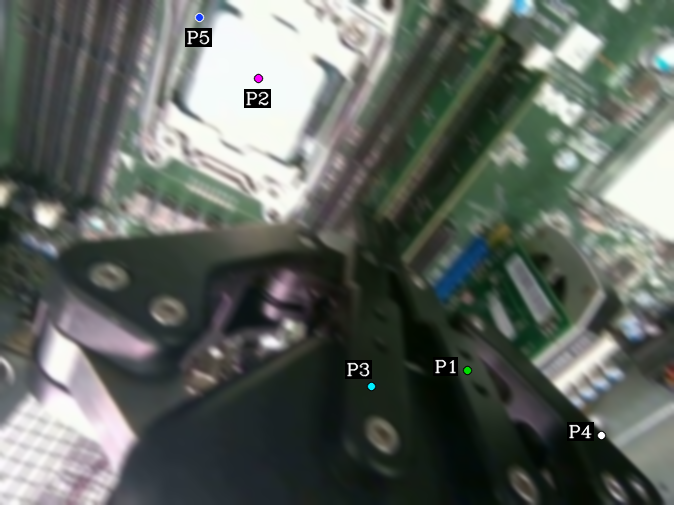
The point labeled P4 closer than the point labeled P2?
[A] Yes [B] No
A
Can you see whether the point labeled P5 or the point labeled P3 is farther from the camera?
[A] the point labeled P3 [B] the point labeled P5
B
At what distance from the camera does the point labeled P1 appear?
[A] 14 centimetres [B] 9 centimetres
B
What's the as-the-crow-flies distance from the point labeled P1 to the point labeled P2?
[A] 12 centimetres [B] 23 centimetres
A
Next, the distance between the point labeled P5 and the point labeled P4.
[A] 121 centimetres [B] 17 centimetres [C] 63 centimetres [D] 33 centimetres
B
